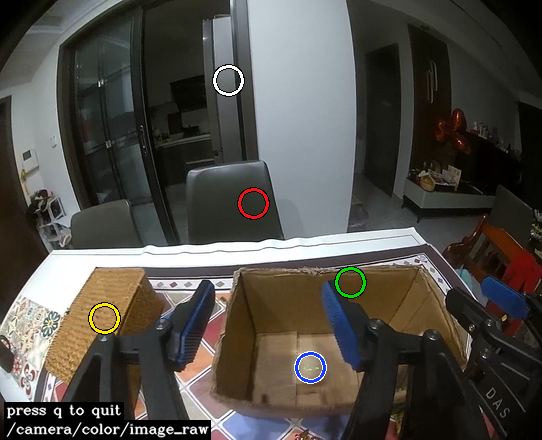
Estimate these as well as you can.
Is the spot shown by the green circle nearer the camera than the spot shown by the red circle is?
Yes.

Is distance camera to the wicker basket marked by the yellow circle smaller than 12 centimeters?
No.

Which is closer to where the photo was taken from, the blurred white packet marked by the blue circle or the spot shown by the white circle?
The blurred white packet marked by the blue circle.

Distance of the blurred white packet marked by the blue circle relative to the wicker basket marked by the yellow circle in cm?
32.3 centimeters.

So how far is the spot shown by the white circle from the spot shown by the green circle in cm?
131.7 centimeters.

